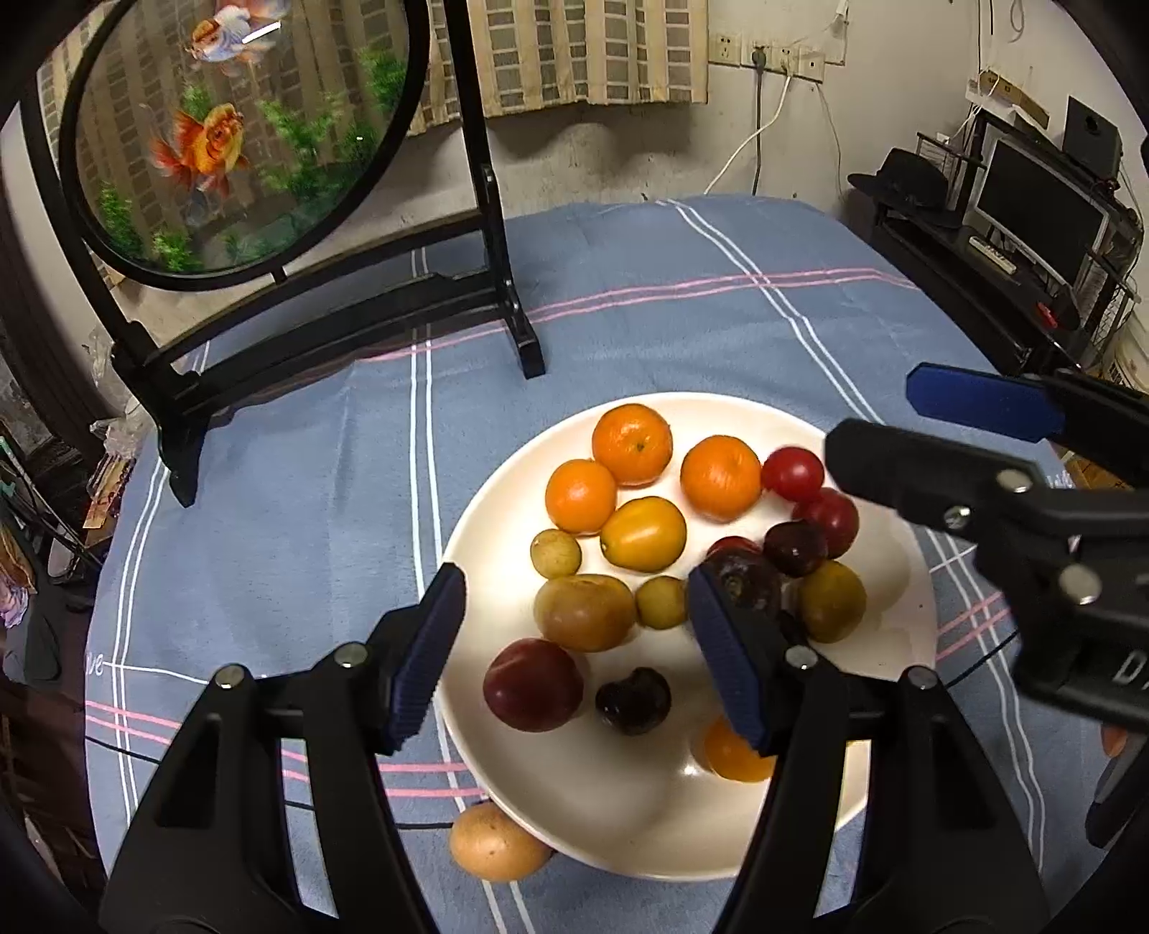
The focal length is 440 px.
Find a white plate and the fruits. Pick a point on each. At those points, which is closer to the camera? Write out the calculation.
White plate: at (647, 827), depth ≈ 13.8 cm
Fruits: at (643, 532), depth ≈ 19.8 cm
Depths: 13.8 < 19.8
Closer to the camera: white plate
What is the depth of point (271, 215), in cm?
22.3
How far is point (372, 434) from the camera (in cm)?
29.9
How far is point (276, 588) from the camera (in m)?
0.226
